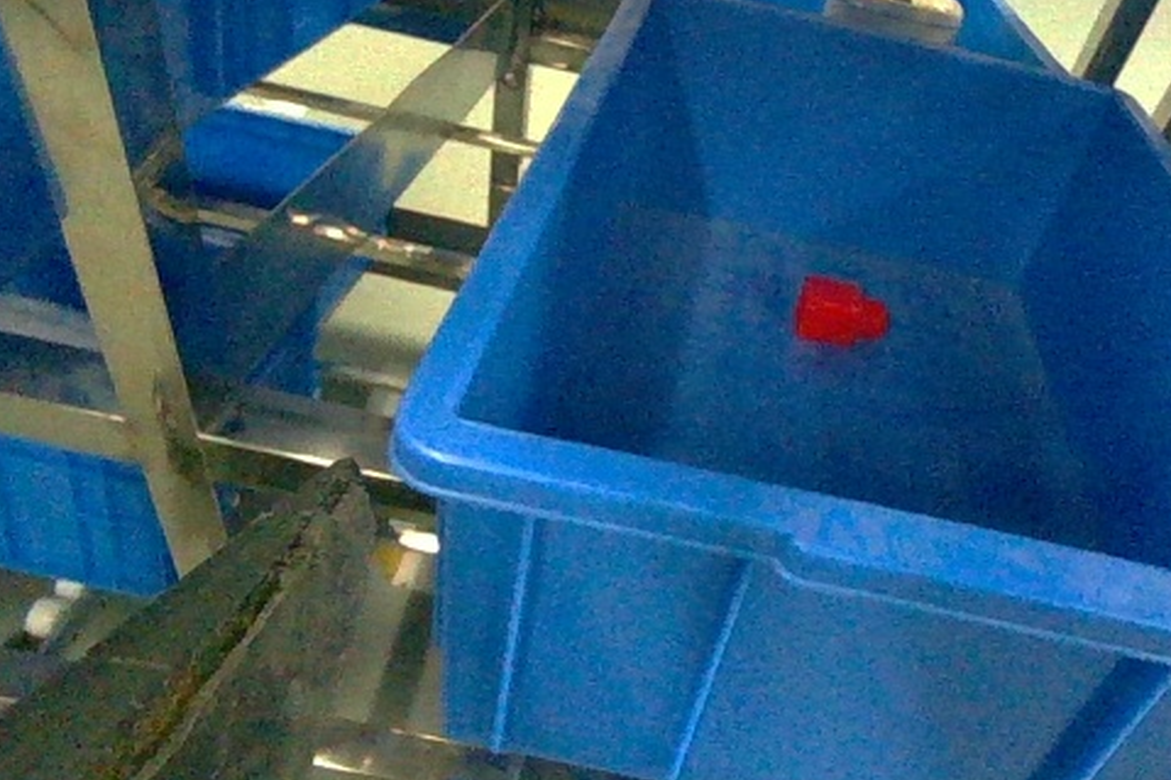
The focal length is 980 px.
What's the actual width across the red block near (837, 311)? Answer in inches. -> About 1.7 inches.
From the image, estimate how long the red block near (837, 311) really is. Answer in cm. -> close to 6.6 centimetres
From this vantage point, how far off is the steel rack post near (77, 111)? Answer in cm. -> Approximately 36.0 centimetres.
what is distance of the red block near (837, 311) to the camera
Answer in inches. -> The camera is 25.2 inches from the red block near (837, 311).
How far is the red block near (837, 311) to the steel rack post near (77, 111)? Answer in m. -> 0.438 metres
